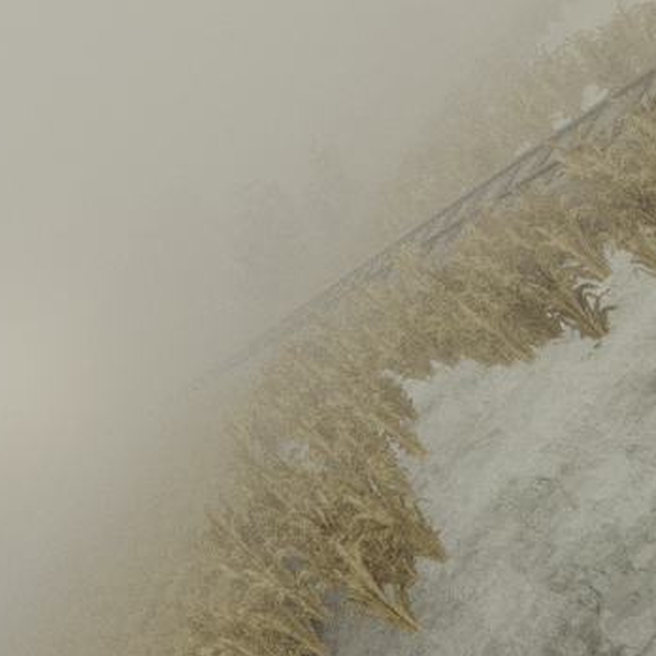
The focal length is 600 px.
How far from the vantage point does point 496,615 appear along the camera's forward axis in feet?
23.5

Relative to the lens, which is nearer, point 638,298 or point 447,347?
point 638,298

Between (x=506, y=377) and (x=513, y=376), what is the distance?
18 centimetres

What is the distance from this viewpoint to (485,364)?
11.5 metres

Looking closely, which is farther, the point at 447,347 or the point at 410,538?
the point at 447,347

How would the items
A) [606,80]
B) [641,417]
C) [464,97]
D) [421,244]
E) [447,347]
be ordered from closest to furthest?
[641,417], [447,347], [606,80], [421,244], [464,97]

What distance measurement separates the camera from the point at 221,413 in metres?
28.8

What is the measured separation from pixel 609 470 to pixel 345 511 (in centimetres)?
356

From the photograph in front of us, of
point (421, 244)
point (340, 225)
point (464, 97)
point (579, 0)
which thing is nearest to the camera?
point (421, 244)

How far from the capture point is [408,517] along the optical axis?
816cm

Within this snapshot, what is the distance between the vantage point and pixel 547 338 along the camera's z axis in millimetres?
10668

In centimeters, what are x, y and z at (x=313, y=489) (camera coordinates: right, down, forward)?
(-34, 319, 1176)

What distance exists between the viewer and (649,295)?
31.8 ft

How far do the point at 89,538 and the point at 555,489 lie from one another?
34.6m

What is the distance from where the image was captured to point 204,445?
26847 mm

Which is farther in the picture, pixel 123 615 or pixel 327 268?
pixel 327 268

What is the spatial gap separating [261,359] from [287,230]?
50.0 feet

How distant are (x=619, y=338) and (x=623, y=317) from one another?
0.48 m

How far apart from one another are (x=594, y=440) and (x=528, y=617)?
8.22ft

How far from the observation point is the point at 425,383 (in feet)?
44.8

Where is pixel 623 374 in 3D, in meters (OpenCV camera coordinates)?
(3.91, 0.66, 8.76)

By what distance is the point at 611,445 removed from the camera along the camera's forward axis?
7.88 m

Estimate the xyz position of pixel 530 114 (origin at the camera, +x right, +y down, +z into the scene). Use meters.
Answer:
(5.61, -6.05, 18.57)
